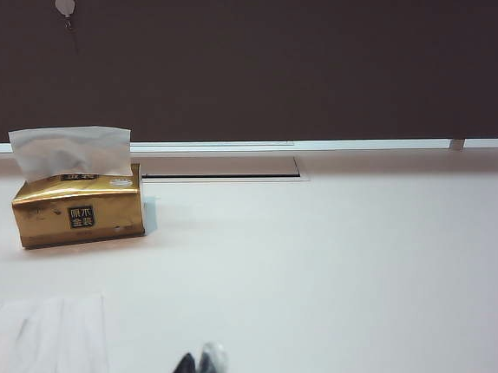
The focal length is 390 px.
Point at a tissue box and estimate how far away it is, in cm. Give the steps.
Location: (78, 217)
Endpoints: (74, 175), (82, 241)
Size in the image = √((82 − 74)² + (241 − 175)²) = 66 px
Real size ≈ 7.8 cm
Distance = focal length × real size ÷ size in the image = 390 × 7.8 ÷ 66 = 46.1 cm
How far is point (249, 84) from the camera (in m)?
0.687
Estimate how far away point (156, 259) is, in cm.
42.7
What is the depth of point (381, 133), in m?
0.727
